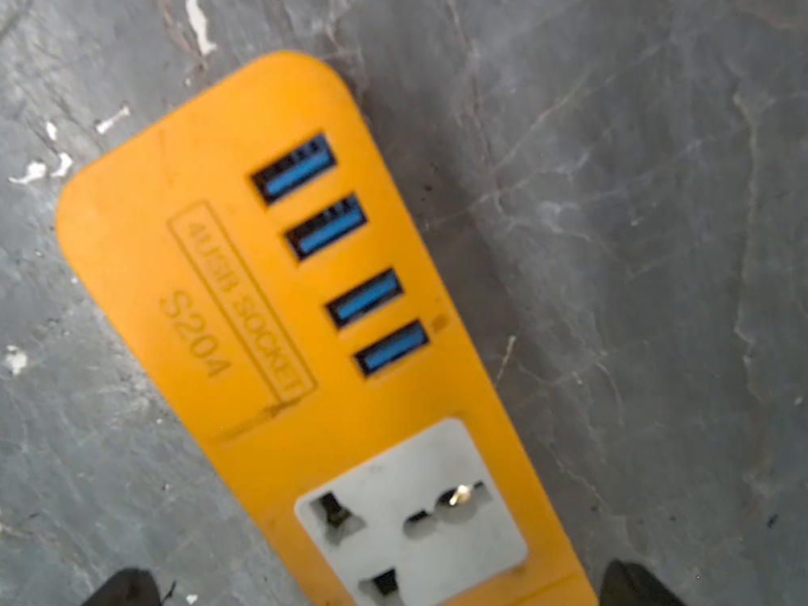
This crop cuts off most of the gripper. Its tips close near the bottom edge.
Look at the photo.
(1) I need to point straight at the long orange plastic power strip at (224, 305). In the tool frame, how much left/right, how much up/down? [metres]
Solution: left 0.023 / up 0.046
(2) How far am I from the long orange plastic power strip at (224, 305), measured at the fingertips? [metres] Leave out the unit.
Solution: 0.053
